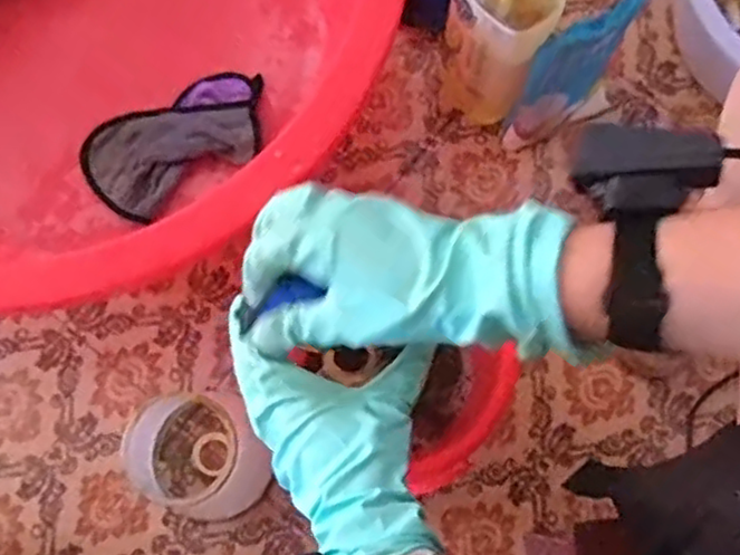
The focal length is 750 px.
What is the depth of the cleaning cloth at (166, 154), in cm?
80.1
